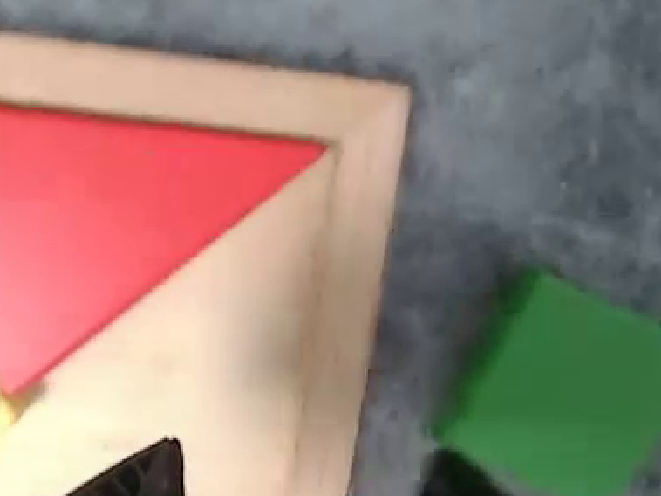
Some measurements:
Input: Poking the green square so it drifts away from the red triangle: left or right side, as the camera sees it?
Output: left
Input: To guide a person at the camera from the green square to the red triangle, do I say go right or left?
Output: left
